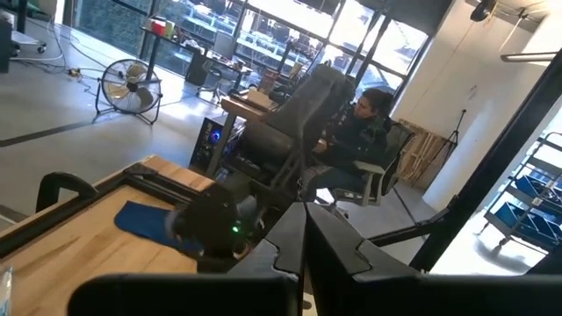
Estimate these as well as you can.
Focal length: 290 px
Is the distance from the camera to the spot at column 442, row 93 smaller than the distance from the camera to the table at column 248, row 109?
[a] Yes
[b] No
b
For the spot at column 528, row 195 and the spot at column 267, row 145, whose distance to the camera is larger?
[a] the spot at column 528, row 195
[b] the spot at column 267, row 145
a
Please identify which of the spot at column 510, row 221 and the spot at column 101, row 226 is nearest the camera.
[a] the spot at column 101, row 226
[b] the spot at column 510, row 221
a
